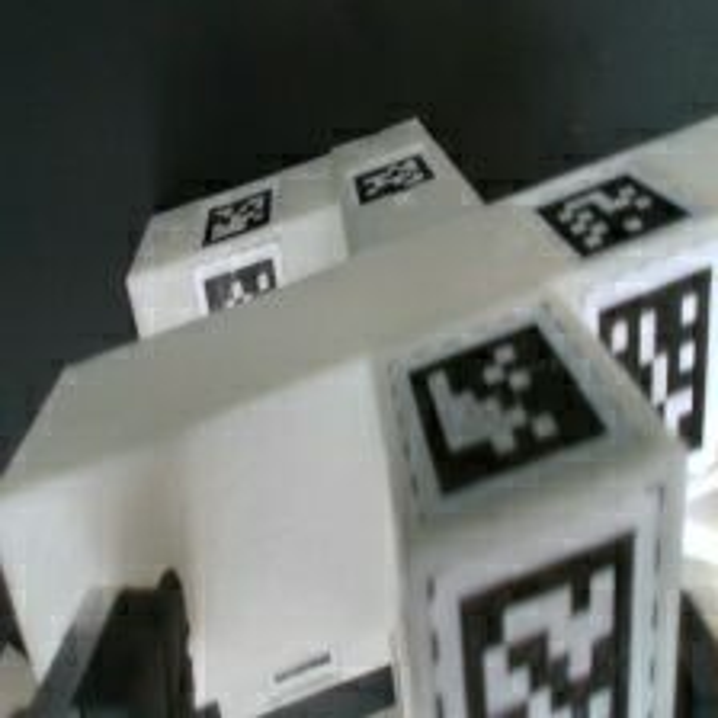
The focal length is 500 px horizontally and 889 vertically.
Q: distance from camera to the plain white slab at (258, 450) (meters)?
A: Approximately 0.080 meters
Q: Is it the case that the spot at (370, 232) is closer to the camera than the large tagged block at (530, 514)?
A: No
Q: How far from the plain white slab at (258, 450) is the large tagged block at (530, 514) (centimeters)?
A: Approximately 4.3 centimeters
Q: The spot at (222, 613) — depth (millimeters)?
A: Approximately 85 millimeters
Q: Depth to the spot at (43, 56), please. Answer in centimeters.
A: Approximately 15.5 centimeters
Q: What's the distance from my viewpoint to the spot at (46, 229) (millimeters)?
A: Approximately 166 millimeters
